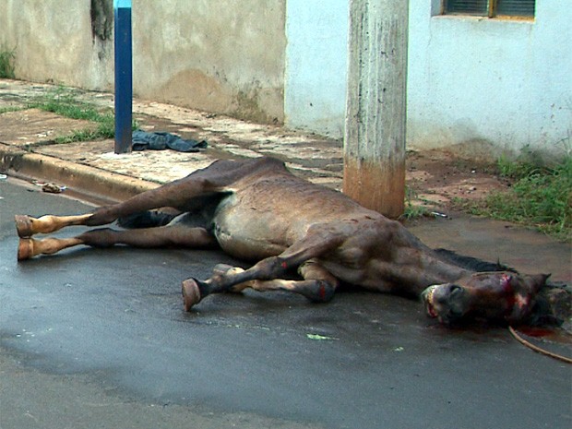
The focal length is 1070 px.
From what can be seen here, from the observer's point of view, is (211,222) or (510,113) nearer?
(211,222)

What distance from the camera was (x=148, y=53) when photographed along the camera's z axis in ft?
45.4

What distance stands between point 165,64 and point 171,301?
26.3 ft

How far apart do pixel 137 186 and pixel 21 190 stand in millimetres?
1171

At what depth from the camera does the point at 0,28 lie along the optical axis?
1652cm

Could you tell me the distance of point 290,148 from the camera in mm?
10828

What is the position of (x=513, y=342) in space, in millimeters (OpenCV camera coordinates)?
(1154, 651, 5449)

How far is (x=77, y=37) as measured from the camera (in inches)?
593

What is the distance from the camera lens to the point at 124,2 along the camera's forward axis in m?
10.0

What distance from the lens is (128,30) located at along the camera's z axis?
1012 centimetres

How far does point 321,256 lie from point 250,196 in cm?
98

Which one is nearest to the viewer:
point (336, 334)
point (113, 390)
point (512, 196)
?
point (113, 390)

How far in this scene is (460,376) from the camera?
492cm

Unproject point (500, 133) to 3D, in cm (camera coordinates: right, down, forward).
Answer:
(197, -75, 988)

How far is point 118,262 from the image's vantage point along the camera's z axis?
22.5 feet

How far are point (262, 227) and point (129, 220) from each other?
125 centimetres

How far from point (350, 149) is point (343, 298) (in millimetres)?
2017

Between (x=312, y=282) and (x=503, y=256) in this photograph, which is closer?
(x=312, y=282)

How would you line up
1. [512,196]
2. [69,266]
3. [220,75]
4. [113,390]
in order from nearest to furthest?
[113,390] < [69,266] < [512,196] < [220,75]

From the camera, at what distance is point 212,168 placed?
7312 mm

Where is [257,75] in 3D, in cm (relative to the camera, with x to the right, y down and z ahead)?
(-33, -161, 1241)

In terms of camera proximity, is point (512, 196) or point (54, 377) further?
point (512, 196)

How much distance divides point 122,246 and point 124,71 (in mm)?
3364
